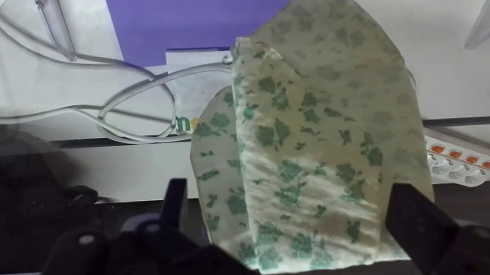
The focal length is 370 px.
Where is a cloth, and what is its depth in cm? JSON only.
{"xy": [310, 135], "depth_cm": 24.2}
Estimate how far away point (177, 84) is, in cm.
59.5
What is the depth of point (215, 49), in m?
0.562
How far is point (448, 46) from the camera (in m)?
0.581
